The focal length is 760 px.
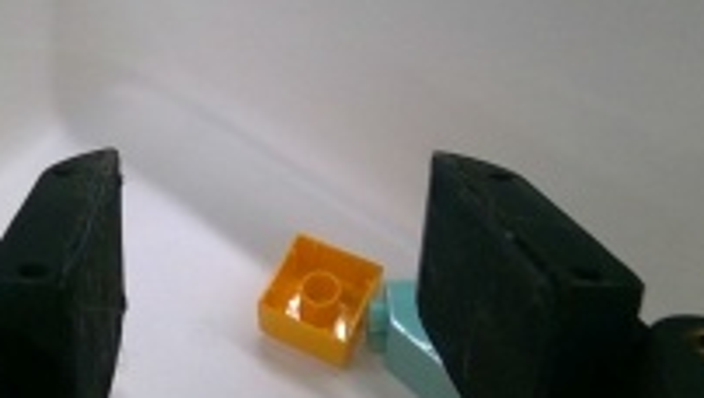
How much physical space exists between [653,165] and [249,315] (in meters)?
0.137

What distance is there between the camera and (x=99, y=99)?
12.59 inches

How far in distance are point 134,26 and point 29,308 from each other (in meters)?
0.254

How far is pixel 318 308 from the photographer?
9.71 inches

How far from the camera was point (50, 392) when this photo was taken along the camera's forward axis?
2.86 inches

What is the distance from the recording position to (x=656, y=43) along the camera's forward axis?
0.192 m

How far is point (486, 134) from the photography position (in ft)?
0.789

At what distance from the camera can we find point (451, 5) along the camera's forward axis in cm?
21.9

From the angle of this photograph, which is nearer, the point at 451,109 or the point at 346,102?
the point at 451,109

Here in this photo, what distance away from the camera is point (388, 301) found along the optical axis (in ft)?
0.792

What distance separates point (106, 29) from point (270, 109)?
0.079 m

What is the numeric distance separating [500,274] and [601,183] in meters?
0.146

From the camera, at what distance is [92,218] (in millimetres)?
84

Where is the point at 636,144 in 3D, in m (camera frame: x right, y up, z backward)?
(0.070, 0.014, -0.208)

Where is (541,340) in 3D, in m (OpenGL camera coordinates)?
(0.018, -0.014, -0.079)

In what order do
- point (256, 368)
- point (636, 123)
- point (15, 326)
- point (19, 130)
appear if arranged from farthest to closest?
point (19, 130) → point (256, 368) → point (636, 123) → point (15, 326)

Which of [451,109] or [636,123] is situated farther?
[451,109]

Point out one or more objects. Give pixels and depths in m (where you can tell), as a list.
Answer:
- orange brick (318, 295): 0.257 m
- pale teal brick (416, 350)
